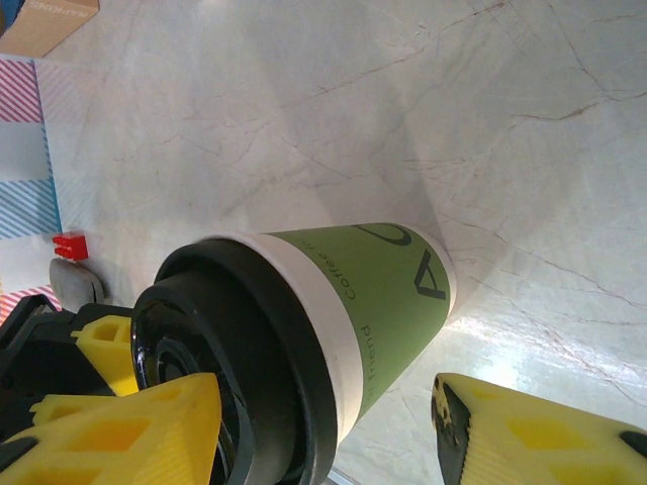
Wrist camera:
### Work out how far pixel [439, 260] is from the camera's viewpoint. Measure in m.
0.182 m

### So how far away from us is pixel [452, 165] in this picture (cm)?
18.4 cm

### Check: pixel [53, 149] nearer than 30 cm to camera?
no

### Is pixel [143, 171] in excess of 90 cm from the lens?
no

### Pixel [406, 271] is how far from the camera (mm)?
153 mm

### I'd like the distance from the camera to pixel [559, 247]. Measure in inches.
6.3 in

